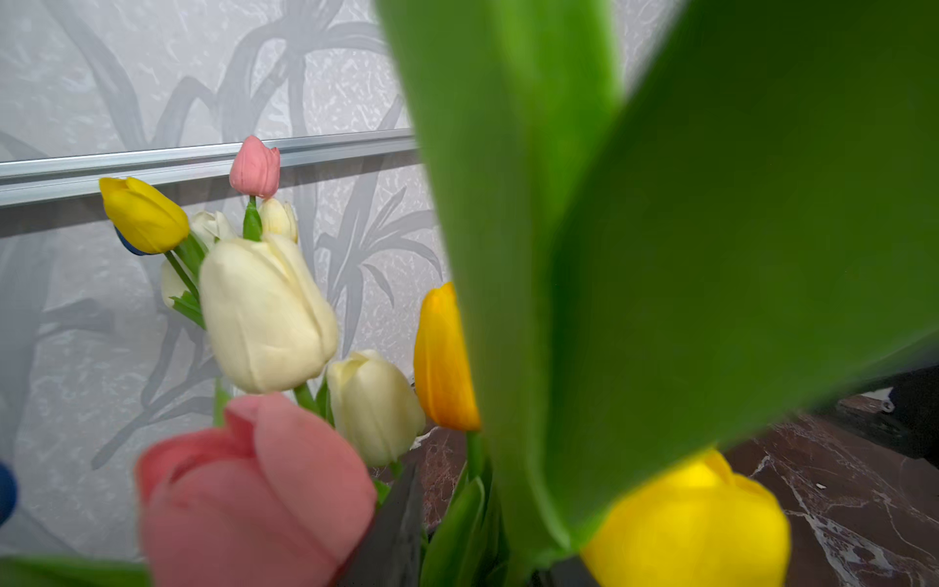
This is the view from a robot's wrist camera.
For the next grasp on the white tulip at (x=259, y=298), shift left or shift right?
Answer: left
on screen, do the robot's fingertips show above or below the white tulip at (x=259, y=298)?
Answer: below
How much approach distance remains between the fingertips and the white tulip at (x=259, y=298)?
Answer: about 0.049 m
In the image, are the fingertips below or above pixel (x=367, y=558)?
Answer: above
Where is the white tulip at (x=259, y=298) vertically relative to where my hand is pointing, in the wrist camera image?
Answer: 0.030 m up
